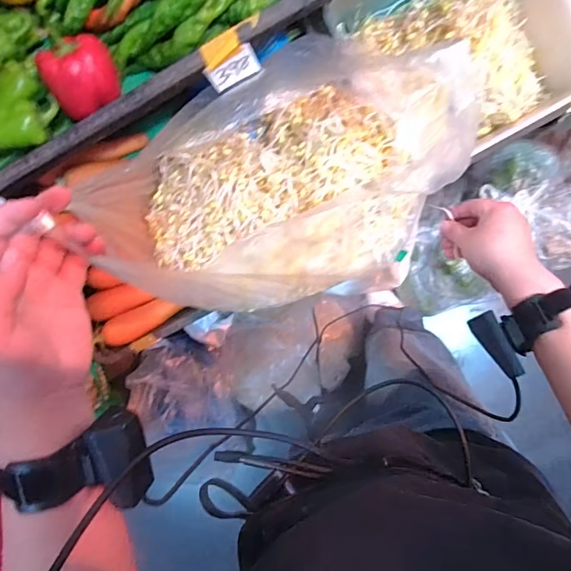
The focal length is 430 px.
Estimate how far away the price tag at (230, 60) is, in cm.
48.8
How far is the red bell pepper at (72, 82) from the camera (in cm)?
47.2
